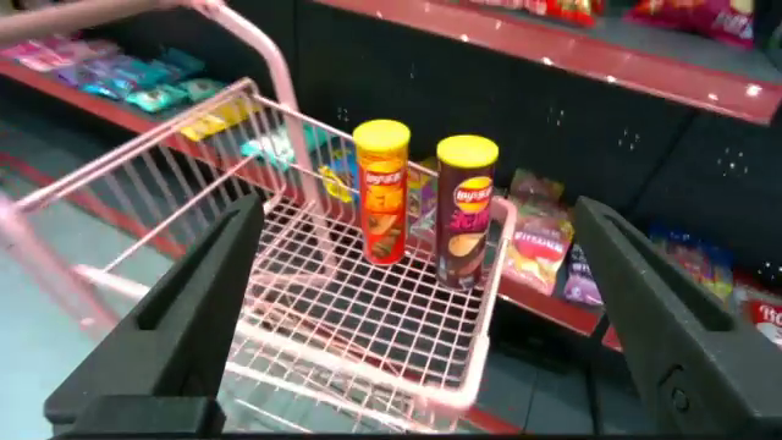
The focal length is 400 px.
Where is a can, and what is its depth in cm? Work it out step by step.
Pixel: (381, 135)
Endpoints: (359, 192), (406, 192)
Size in the image = 406 - 359 = 47 px
True size ≈ 6.2 cm
Depth = focal length · true size / size in the image = 400 · 6.2 / 47 = 52.8 cm
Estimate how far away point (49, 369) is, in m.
1.061
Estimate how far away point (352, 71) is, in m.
0.962
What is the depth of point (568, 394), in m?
1.023
